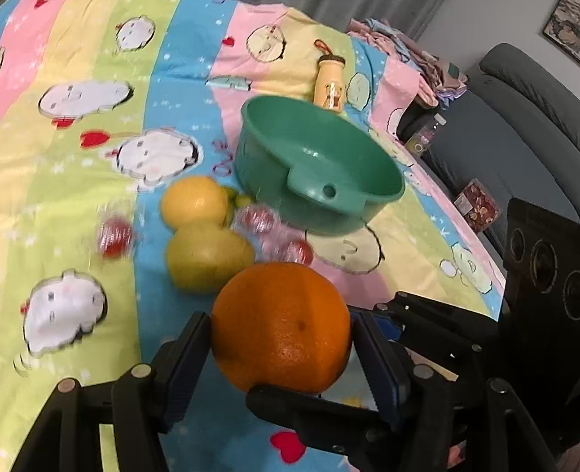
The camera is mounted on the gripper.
The picture puts point (360, 460) at a depth of 7 cm.
From the lens, point (320, 429) is about 7 cm away.
Between point (72, 249) and point (424, 165), the one that comes first in depth is point (72, 249).
Point (418, 221) is at a depth of 44 cm.
Measured from the camera, point (126, 208) is 22 cm away.
In this image, the depth of point (183, 305) is roughly 19 cm.
